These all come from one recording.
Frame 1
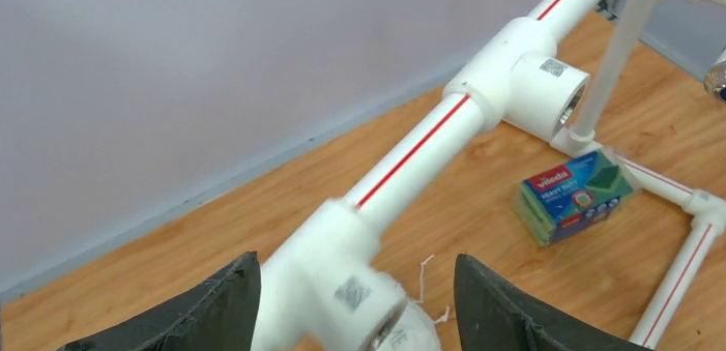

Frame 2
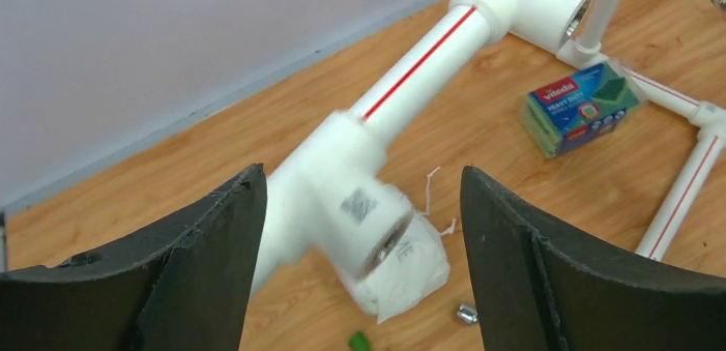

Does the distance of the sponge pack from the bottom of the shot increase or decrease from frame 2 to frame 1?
Decrease

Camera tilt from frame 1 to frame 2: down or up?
Down

